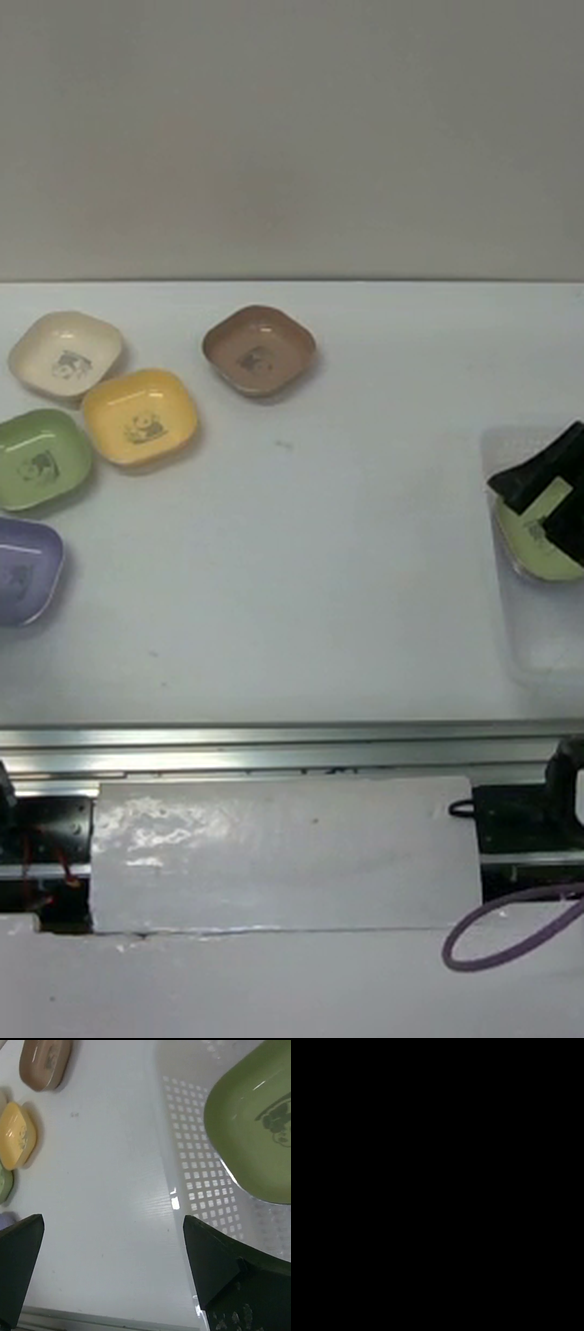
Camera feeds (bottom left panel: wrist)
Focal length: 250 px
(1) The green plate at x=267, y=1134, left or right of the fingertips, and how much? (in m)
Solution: Probably 0.152m right.
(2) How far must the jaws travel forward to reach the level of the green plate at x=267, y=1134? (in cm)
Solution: 12.1cm forward.
